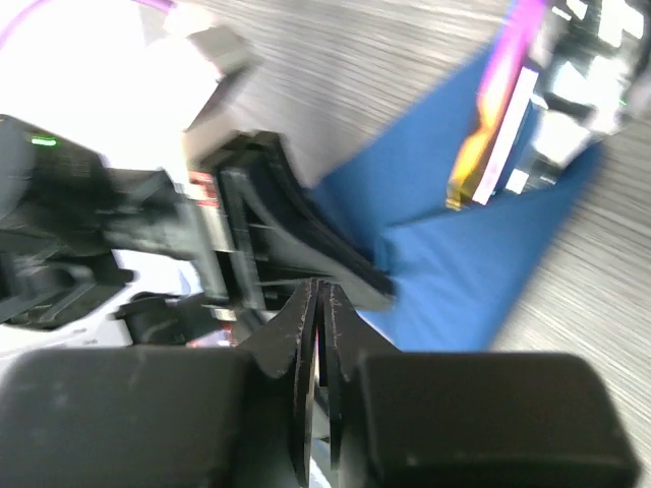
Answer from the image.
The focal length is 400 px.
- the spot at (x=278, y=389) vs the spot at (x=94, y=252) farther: the spot at (x=94, y=252)
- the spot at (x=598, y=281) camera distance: 14.7 centimetres
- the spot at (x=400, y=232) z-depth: 22.5 centimetres
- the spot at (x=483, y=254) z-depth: 18.3 centimetres
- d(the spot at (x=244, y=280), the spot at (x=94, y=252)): 9.7 centimetres
